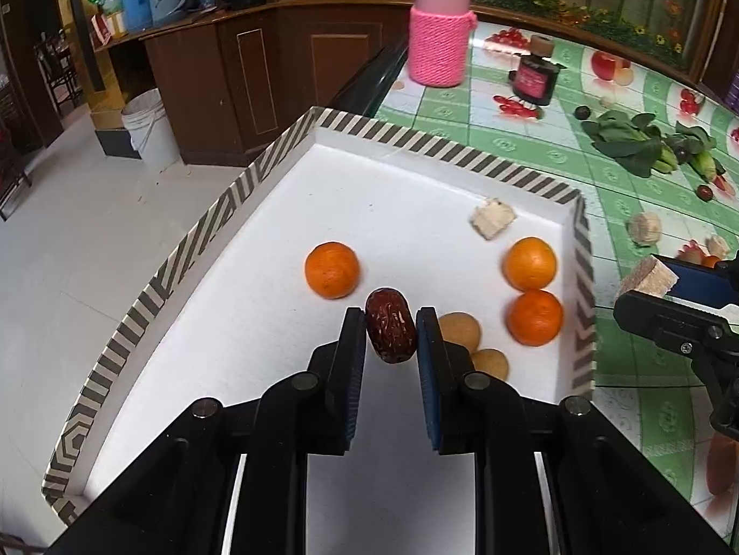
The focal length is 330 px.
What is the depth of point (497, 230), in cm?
21.0
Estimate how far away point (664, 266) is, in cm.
11.0
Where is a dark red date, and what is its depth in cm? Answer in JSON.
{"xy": [390, 332], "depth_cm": 11.0}
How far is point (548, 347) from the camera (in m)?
0.170
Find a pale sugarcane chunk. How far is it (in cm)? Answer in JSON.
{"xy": [493, 218], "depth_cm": 21.1}
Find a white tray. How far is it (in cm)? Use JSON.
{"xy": [405, 136], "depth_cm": 24.2}
